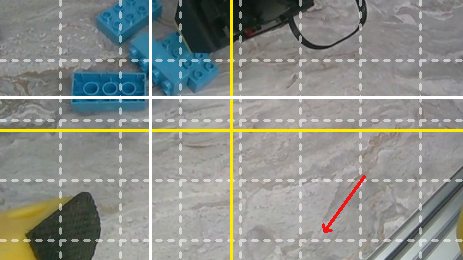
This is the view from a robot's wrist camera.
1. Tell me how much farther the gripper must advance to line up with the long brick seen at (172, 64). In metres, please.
Approximately 0.263 metres.
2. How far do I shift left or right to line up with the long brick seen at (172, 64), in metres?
0.099 metres left.
